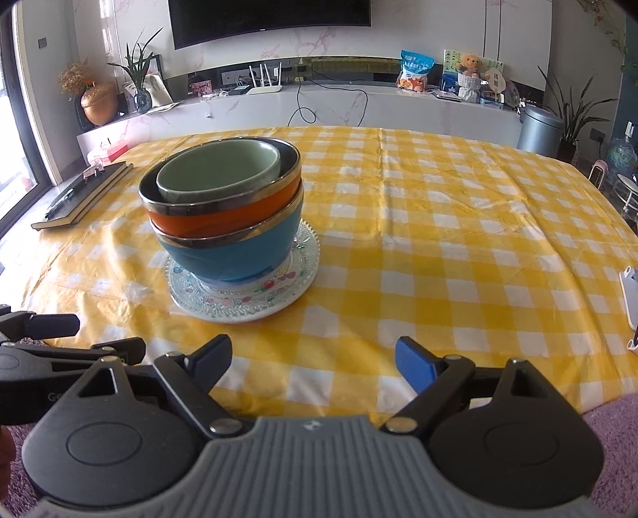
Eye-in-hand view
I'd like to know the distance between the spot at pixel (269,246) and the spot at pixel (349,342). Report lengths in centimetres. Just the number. 9.5
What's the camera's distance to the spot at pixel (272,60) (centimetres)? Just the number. 151.1
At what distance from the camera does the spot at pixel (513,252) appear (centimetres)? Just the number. 29.0
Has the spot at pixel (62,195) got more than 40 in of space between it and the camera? no
